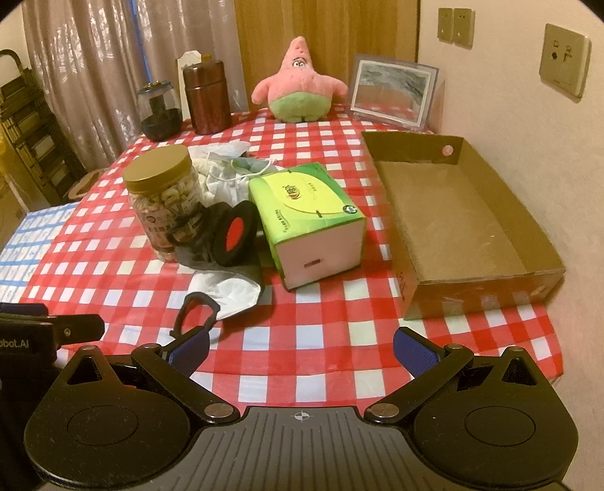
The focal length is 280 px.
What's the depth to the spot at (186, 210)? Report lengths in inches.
12.8in.
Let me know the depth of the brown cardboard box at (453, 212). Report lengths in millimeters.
387mm.
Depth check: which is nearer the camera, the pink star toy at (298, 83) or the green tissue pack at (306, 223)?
The green tissue pack.
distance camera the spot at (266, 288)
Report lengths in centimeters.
32.2cm.
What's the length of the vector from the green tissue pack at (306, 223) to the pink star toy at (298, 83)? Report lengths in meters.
0.483m.
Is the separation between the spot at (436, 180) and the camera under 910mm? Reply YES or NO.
YES.
